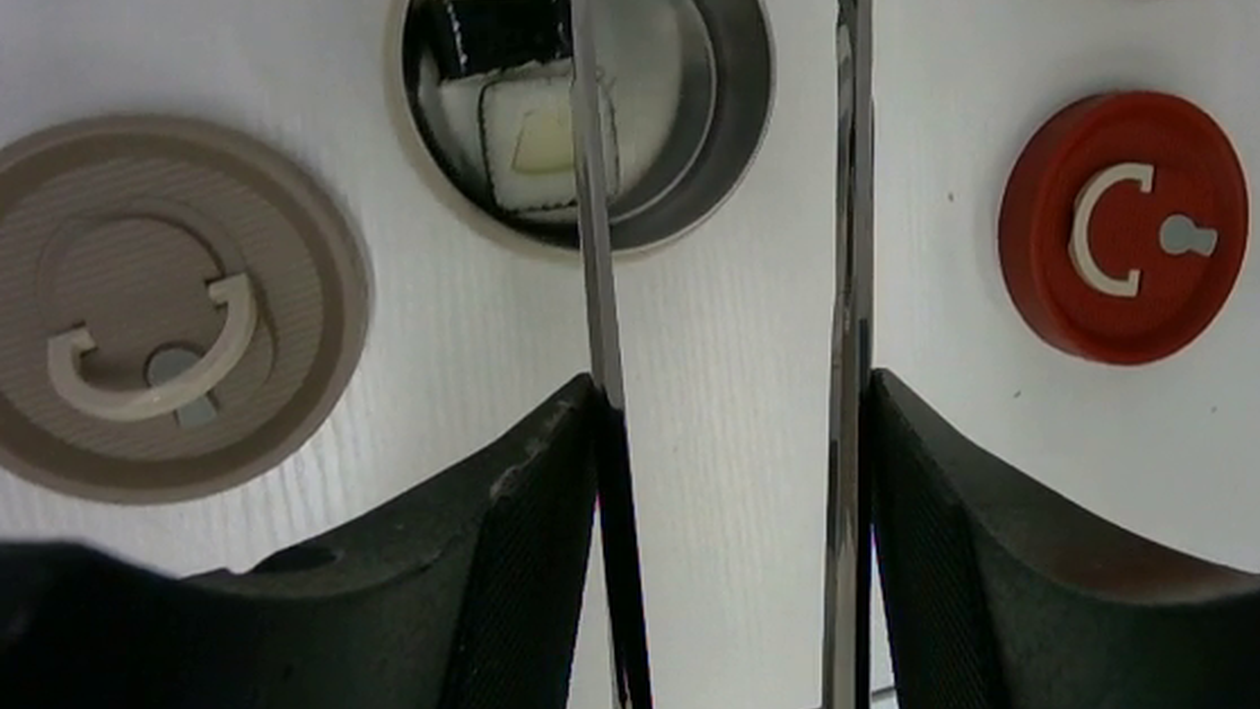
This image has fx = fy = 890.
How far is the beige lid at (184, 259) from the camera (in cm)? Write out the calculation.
Physical span ≈ 11.3 cm
Edges: (184, 120), (184, 497)
Span in the image = 497 − 120 = 377 px
Depth = focal length × physical span / span in the image = 890 × 11.3 / 377 = 26.7 cm
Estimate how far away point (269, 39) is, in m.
0.27
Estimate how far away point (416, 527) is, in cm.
8.4
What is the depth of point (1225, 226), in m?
0.39
